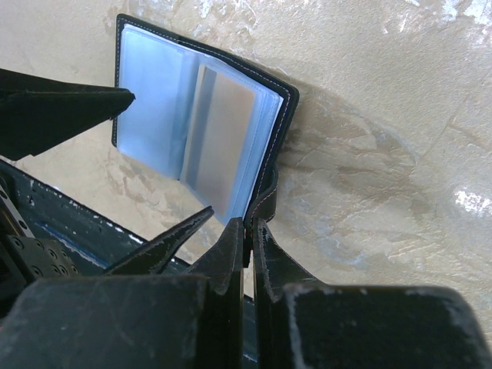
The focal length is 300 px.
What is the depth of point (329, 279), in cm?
21.4
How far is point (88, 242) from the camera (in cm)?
34.4
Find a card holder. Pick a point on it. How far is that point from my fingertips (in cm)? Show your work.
Where the fingertips would meet: pixel (249, 225), depth ≈ 14.9 cm
Card holder: pixel (209, 117), depth ≈ 19.0 cm
Ahead = object depth - fingertip depth = 19.0 - 14.9 = 4.1 cm
Right of the fingertips ≈ -2.5 cm
Down from the fingertips ≈ -6.3 cm
Straight-line distance = √(ahead² + right² + down²) = √(4.1² + (-2.5)² + (-6.3)²) = 7.9 cm
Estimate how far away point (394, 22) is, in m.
0.143
